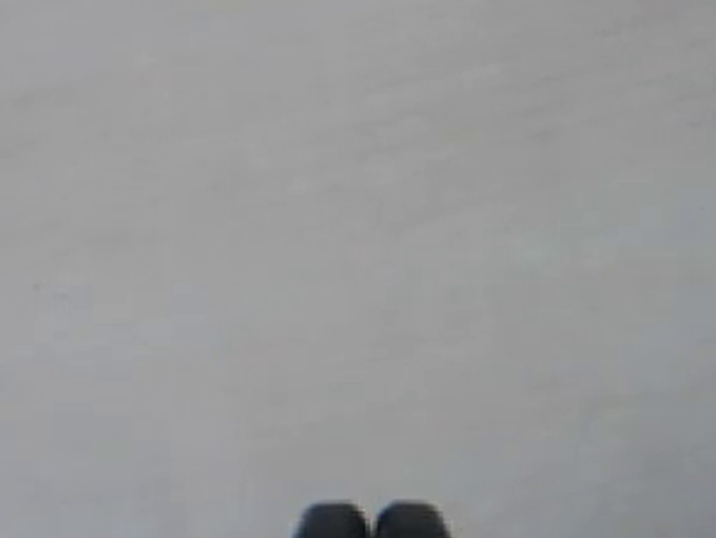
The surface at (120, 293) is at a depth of 9.8 in.
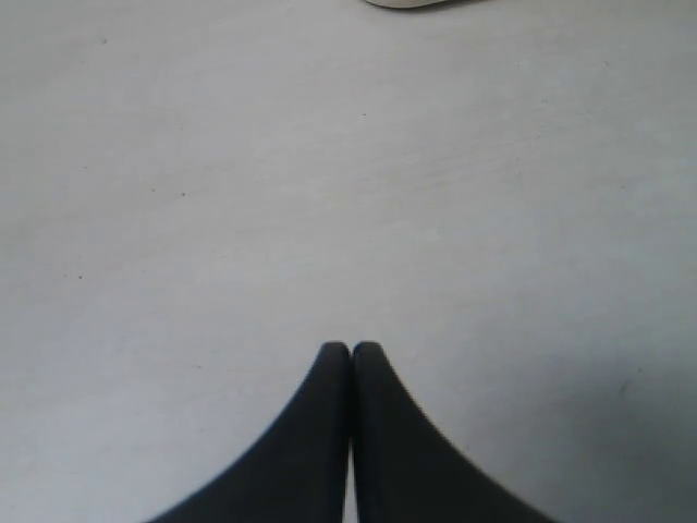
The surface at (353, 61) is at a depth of 12.0 in.
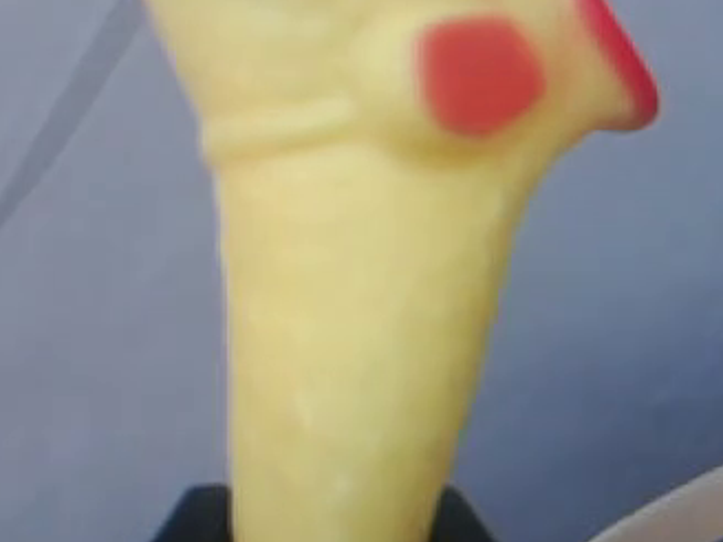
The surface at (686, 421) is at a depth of 25.1 in.
